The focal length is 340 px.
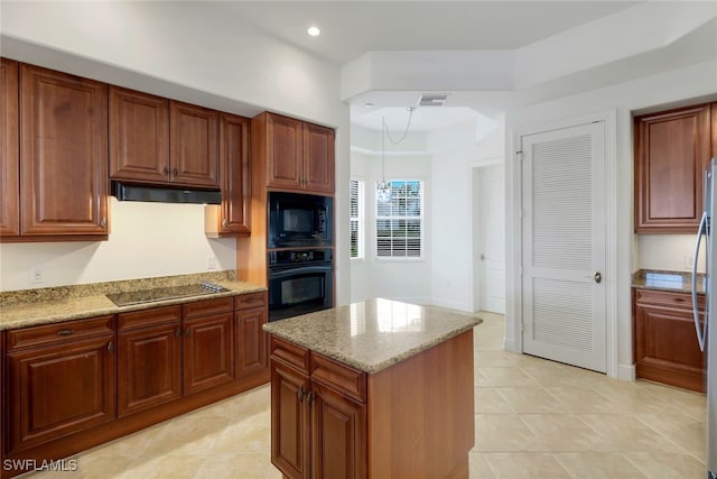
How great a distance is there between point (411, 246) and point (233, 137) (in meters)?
3.95

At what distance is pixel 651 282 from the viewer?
323 cm

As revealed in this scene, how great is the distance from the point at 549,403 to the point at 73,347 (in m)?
3.51

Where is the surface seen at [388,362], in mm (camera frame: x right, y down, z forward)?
(119, 494, 1355)

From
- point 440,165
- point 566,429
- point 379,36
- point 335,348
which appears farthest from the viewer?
point 440,165

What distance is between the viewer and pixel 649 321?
310cm

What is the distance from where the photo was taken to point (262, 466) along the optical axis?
2107 mm

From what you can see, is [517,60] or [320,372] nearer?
[320,372]

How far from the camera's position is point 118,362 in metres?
2.32

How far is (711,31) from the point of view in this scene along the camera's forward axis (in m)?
2.36

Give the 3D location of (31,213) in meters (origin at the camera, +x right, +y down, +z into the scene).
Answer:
(-2.13, -0.17, 2.20)

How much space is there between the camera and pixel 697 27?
232cm

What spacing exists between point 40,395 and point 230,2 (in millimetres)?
3001

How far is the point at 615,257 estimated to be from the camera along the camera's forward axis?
322 cm

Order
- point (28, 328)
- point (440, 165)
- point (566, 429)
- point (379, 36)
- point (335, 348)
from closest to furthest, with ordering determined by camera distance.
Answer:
1. point (335, 348)
2. point (28, 328)
3. point (566, 429)
4. point (379, 36)
5. point (440, 165)

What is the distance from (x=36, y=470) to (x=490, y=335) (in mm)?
4452

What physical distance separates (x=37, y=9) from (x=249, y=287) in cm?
228

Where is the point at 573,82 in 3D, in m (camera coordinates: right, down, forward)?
(1.99, -1.46, 3.14)

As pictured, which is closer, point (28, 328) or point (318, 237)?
point (28, 328)

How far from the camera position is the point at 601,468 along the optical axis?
2035mm

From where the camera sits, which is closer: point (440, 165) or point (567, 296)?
point (567, 296)

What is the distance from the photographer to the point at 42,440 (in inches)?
81.0

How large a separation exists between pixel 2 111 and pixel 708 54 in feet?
16.5
